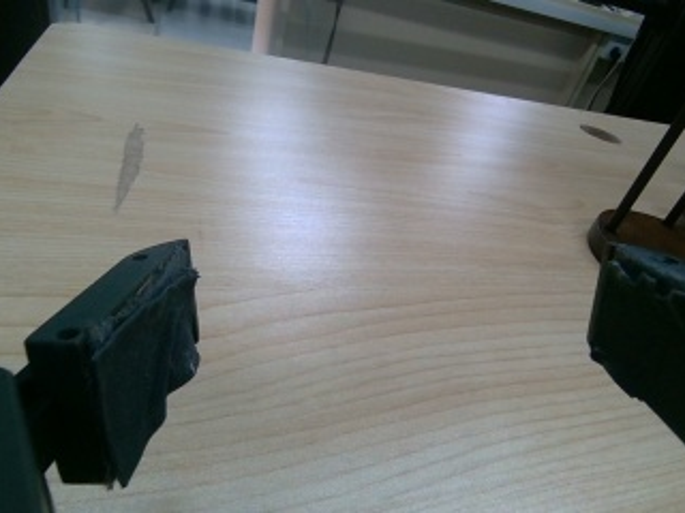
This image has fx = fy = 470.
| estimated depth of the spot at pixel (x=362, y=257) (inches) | 8.7 |
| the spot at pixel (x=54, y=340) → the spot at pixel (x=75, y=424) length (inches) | 0.5 |
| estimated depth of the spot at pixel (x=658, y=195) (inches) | 15.7 |
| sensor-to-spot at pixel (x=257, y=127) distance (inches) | 12.3 |
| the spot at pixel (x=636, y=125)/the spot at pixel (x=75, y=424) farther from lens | spot at pixel (x=636, y=125) |
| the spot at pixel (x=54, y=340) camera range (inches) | 2.4 |
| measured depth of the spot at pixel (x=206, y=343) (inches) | 6.2 |
